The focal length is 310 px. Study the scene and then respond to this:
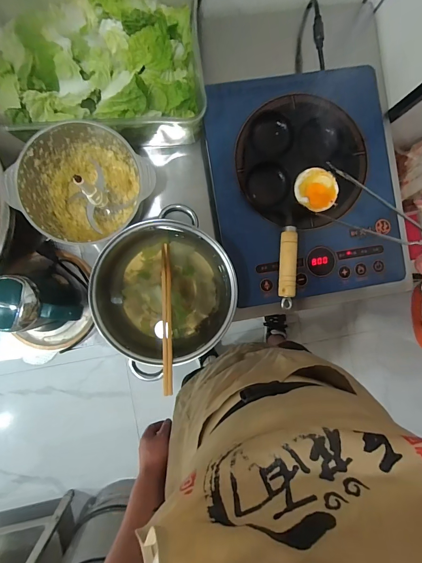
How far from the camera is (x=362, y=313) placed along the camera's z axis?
4.747 ft

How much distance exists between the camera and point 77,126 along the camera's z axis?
486 mm

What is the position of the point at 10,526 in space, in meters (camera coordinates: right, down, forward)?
(-0.911, 1.114, 1.407)

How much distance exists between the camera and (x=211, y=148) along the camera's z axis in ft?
1.752

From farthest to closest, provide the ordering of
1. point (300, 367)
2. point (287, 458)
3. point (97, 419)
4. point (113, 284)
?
1. point (97, 419)
2. point (113, 284)
3. point (300, 367)
4. point (287, 458)

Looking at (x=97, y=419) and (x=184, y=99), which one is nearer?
(x=184, y=99)

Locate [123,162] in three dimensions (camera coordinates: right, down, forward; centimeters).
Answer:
(-15.7, -21.2, 55.2)

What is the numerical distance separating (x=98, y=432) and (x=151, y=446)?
46.33 inches

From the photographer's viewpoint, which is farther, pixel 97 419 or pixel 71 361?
pixel 97 419

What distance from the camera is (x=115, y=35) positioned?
0.486 m

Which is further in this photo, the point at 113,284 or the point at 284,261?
the point at 113,284

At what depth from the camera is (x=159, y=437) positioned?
2.056ft

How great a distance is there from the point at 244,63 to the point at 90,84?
1.202 feet

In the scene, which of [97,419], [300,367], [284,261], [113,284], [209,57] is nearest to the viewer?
[300,367]

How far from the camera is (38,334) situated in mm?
560

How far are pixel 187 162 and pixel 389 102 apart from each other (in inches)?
17.28

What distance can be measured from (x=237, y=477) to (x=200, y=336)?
12.77 inches

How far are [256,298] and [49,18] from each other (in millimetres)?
563

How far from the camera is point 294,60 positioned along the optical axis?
66.5 centimetres

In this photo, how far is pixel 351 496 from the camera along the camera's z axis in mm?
242

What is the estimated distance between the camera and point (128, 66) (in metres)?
0.488

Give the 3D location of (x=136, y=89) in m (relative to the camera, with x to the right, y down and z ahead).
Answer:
(-0.111, -0.285, 0.459)

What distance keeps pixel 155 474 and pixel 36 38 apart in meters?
0.743
